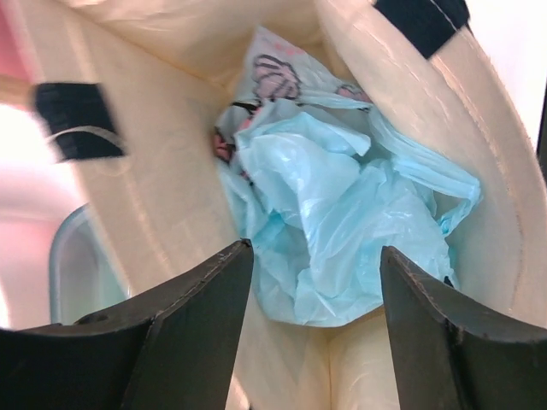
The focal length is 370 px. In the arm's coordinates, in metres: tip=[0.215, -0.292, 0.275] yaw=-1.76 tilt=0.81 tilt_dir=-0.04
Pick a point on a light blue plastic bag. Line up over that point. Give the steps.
Light blue plastic bag: at (330, 196)
Where the gripper would land: (342, 223)
Offset right in the picture ~ -0.008 m
Offset up in the picture ~ 0.017 m
Picture right, in the arm's axes = (cos(yaw), sin(yaw)) = (cos(-1.76), sin(-1.76)) = (-0.188, -0.982)
Picture up, in the arm's axes = (-sin(yaw), cos(yaw)) = (0.982, -0.188)
Move = offset right * picture right + offset up * picture up = -0.008 * (-0.188, -0.982) + 0.017 * (0.982, -0.188) = (0.018, 0.005) m
Goal = tip + move = (0.215, -0.292) + (0.018, 0.005) = (0.233, -0.287) m
Distance to move = sqrt(0.018**2 + 0.005**2) = 0.019 m
Lined up already (within 0.02 m)? 0.019 < 0.02, so yes
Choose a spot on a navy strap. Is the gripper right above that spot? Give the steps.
Navy strap: at (71, 106)
Where the gripper would land: (342, 223)
Offset right in the picture ~ -0.115 m
Offset up in the picture ~ 0.062 m
Picture right, in the arm's axes = (cos(yaw), sin(yaw)) = (cos(-1.76), sin(-1.76)) = (-0.188, -0.982)
Picture up, in the arm's axes = (-sin(yaw), cos(yaw)) = (0.982, -0.188)
Move = offset right * picture right + offset up * picture up = -0.115 * (-0.188, -0.982) + 0.062 * (0.982, -0.188) = (0.083, 0.101) m
Goal = tip + move = (0.215, -0.292) + (0.083, 0.101) = (0.298, -0.191) m
Distance to move = sqrt(0.083**2 + 0.101**2) = 0.131 m
Lined up (within 0.02 m)? 0.131 >= 0.02, so no
